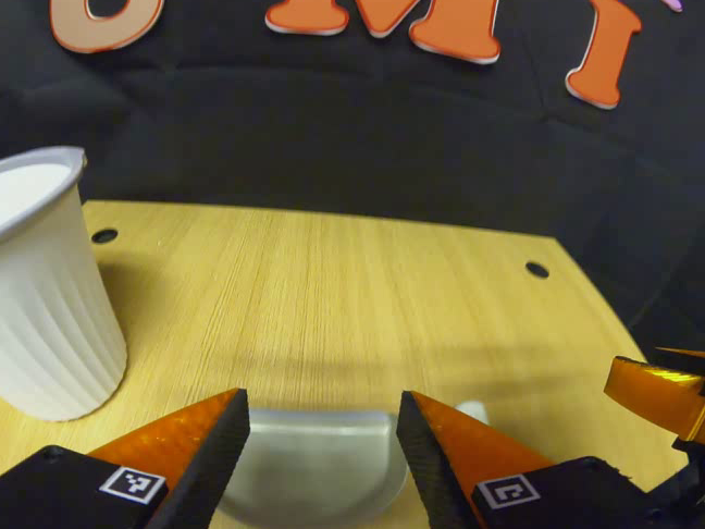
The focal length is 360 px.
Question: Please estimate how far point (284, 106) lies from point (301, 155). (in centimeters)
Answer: I'd say 8 cm.

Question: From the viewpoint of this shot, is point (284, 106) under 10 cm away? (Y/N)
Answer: N.

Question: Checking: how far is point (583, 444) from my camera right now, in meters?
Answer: Its depth is about 0.23 m.

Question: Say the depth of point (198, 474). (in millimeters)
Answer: Roughly 73 mm from the viewpoint.

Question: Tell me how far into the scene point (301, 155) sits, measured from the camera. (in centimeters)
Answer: Roughly 41 cm from the viewpoint.

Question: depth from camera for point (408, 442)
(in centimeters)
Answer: I'd estimate 12 cm.

